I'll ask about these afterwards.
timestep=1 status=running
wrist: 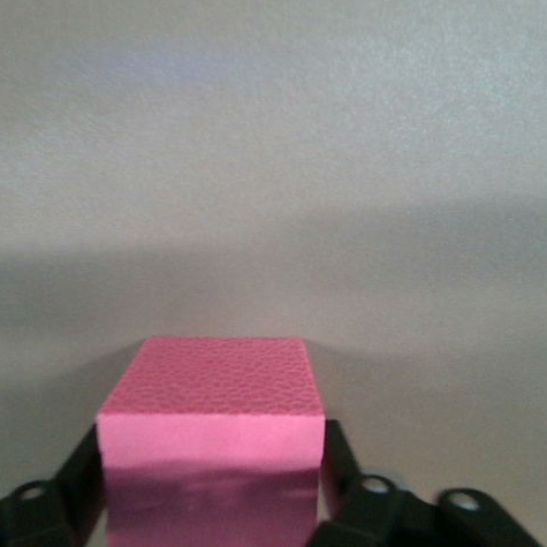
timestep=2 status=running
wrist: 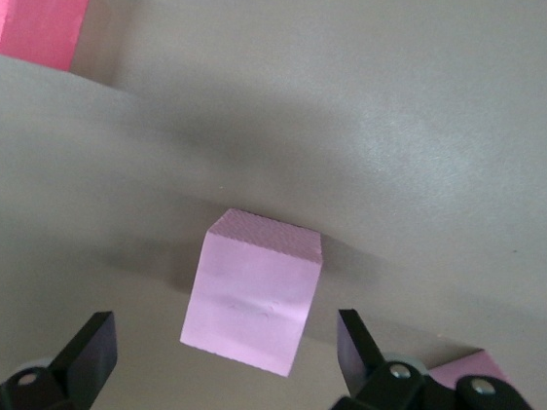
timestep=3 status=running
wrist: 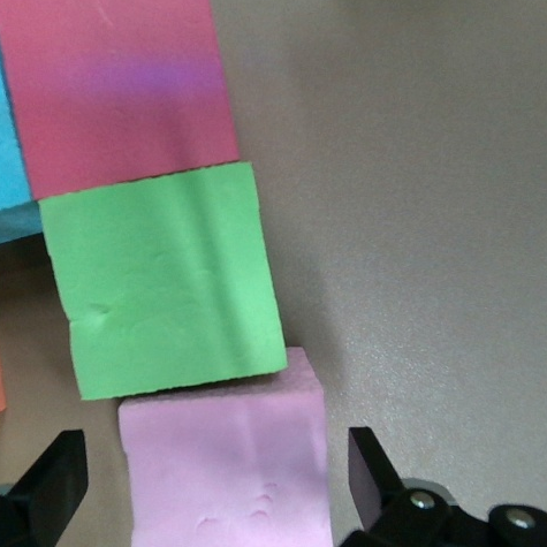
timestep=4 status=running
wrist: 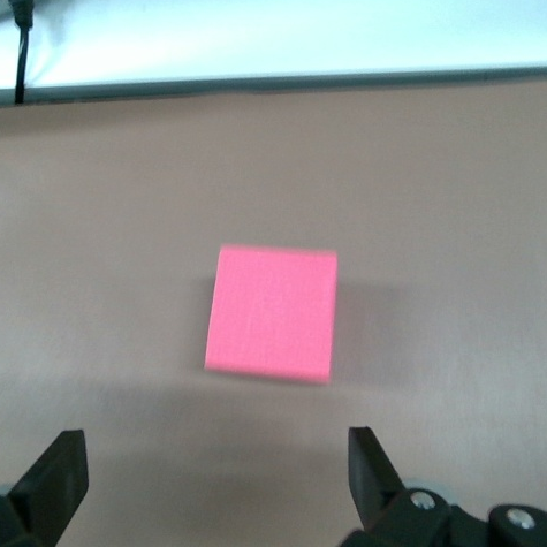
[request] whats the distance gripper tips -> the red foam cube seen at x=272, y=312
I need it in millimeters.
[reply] 68 millimeters
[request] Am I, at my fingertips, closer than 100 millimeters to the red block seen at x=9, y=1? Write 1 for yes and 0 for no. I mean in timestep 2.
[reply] 0
